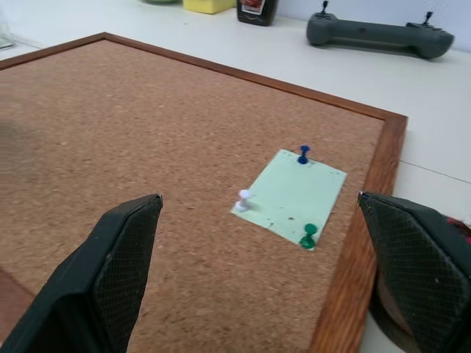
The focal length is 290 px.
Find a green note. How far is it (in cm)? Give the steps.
Position in the image: (291, 198)
Endpoints: (257, 178), (329, 212)
Size in pixels = √((329 − 257)² + (212 − 178)²) = 80 px
Physical size ≈ 5.0 cm
Distance = focal length × physical size ÷ size in pixels = 290 × 5.0 ÷ 80 = 18.1 cm
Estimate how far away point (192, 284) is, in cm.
13.2
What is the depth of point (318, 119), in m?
0.255
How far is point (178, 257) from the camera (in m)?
0.143
